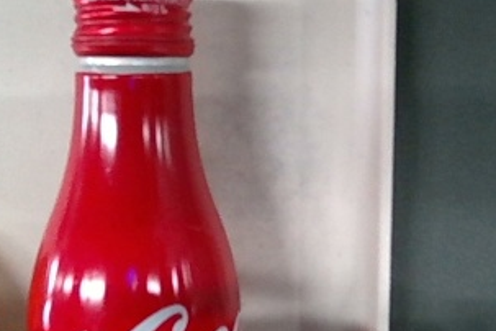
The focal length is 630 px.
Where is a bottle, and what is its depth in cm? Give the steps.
Position in the image: (135, 289)
Opposite edges: (40, 249), (229, 249)
Span in pixels = 229 − 40 = 189 px
Actual span ≈ 4.2 cm
Depth = focal length × actual span ÷ span in pixels = 630 × 4.2 ÷ 189 = 14.0 cm
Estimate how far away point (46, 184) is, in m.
0.185
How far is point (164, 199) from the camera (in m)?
0.135
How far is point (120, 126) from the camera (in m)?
0.134
